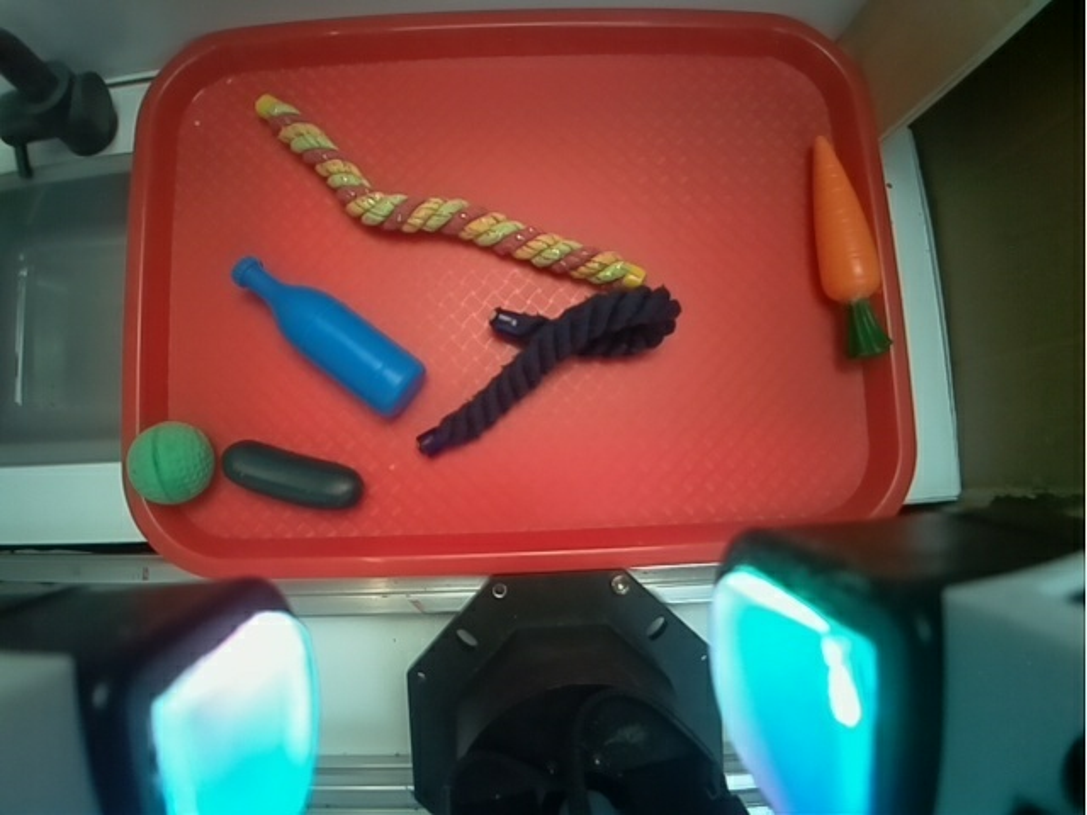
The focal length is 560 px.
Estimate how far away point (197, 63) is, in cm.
29.5
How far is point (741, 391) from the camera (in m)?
0.301
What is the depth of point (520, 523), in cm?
29.2
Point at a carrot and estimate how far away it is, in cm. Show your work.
Pixel: (846, 255)
Endpoints: (817, 250), (873, 242)
Apparent size = √((873 - 817)² + (250 - 242)²) = 57 px
True size ≈ 2.8 cm
Depth = focal length × true size / apparent size = 560 × 2.8 / 57 = 27.5 cm
